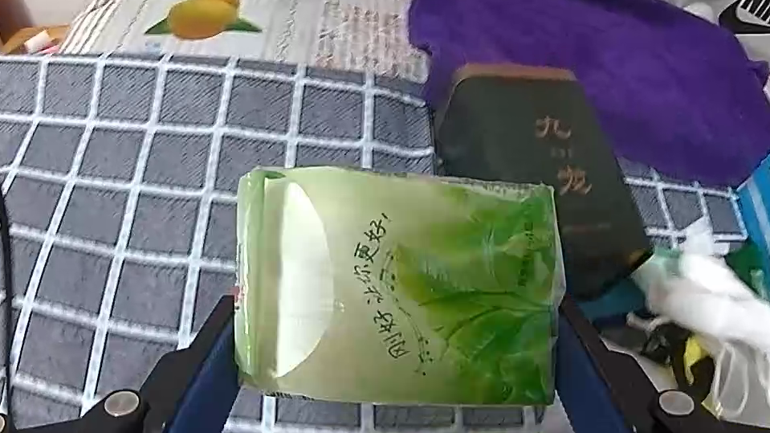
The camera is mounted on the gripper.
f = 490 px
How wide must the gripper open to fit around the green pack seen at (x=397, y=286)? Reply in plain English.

The real-world width of the green pack seen at (x=397, y=286) is close to 49mm.

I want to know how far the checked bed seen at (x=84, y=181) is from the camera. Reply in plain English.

The checked bed seen at (x=84, y=181) sits 238mm from the camera.

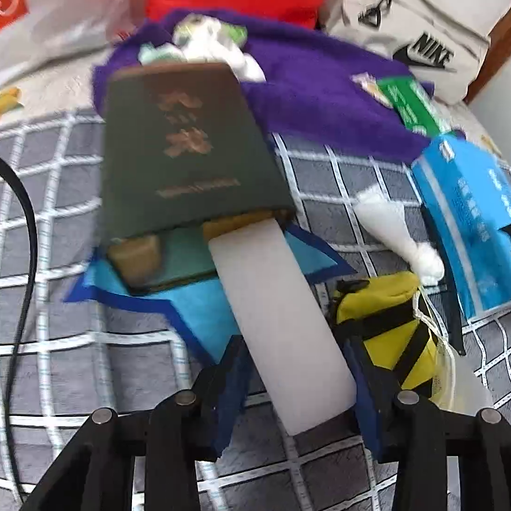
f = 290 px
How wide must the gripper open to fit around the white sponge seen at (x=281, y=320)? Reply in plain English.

The real-world width of the white sponge seen at (x=281, y=320) is close to 30mm.

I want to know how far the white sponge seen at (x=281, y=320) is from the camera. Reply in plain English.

The white sponge seen at (x=281, y=320) sits 105mm from the camera.

